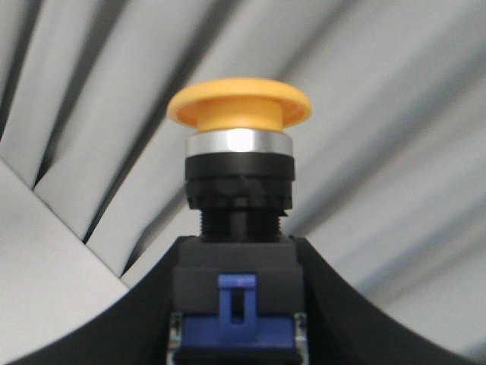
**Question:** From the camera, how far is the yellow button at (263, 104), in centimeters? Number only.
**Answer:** 10

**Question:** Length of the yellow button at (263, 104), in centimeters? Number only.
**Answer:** 4

